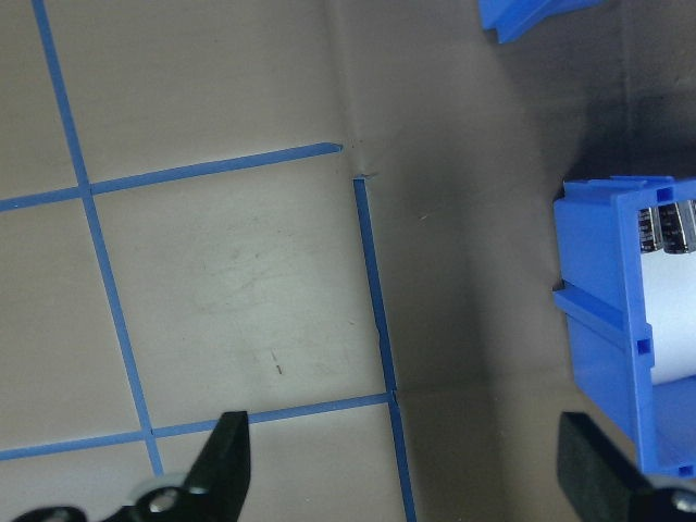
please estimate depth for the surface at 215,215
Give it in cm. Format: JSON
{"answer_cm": 44.8}
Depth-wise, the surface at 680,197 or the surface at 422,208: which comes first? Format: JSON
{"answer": "surface at 680,197"}
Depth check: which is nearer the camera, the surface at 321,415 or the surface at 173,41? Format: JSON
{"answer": "surface at 173,41"}
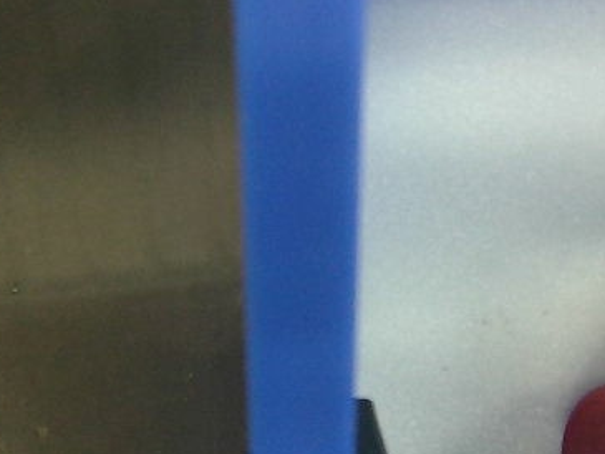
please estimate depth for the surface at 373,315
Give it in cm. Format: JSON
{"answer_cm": 23.3}
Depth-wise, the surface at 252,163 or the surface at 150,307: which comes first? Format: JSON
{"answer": "surface at 252,163"}
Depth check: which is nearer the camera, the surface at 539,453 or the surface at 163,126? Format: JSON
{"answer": "surface at 163,126"}
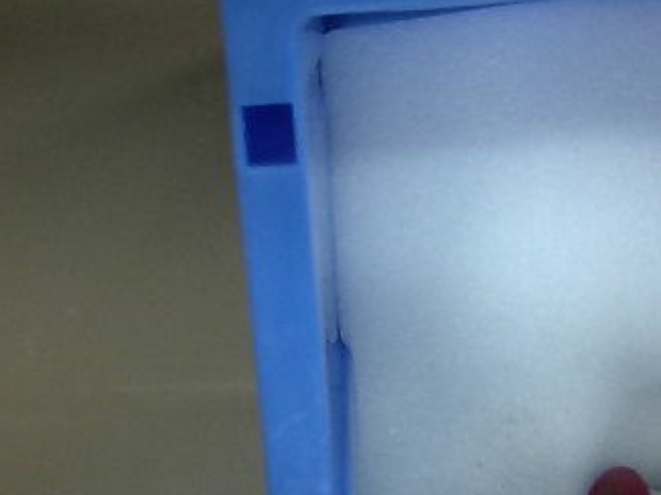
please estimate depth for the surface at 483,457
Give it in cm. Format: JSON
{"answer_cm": 29.7}
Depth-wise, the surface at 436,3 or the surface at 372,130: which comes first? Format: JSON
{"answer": "surface at 436,3"}
